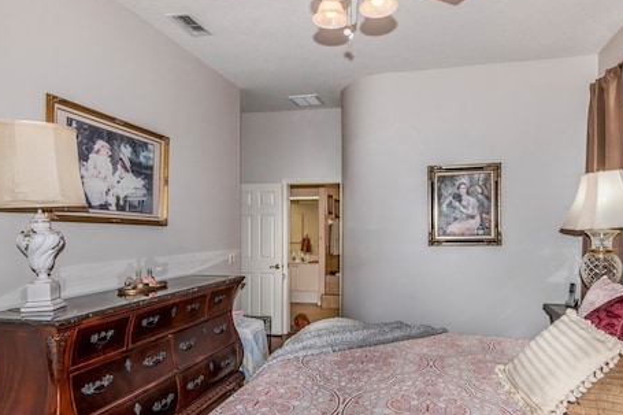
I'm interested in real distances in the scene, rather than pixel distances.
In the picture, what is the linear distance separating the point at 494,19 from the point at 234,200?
297 cm

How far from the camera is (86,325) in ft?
6.43

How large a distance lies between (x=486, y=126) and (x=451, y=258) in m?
1.31

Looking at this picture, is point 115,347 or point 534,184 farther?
point 534,184

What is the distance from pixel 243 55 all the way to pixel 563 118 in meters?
2.97

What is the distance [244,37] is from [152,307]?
2.22m

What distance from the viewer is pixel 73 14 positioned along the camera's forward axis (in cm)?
266

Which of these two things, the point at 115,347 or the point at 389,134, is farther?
the point at 389,134

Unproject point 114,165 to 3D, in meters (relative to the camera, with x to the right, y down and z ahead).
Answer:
(-1.32, -0.28, 2.93)

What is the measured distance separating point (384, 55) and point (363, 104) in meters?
0.66

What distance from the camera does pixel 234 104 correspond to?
451 centimetres

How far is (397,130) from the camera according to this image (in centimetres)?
405

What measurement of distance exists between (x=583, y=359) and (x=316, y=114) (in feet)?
14.7

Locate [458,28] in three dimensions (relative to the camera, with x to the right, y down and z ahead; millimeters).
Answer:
(1144, -1385, 3081)

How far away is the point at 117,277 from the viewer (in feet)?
9.47

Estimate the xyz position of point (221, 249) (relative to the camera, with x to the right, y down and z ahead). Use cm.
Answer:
(-90, 44, 420)

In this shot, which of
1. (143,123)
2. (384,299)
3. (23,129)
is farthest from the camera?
(384,299)

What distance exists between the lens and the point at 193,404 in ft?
8.89

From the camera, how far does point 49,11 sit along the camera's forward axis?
99.0 inches

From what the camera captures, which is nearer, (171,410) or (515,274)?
(171,410)

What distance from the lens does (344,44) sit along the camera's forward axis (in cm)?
346

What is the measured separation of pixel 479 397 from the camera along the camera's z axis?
1.37 m

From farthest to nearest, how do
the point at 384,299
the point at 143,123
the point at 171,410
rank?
the point at 384,299 > the point at 143,123 > the point at 171,410
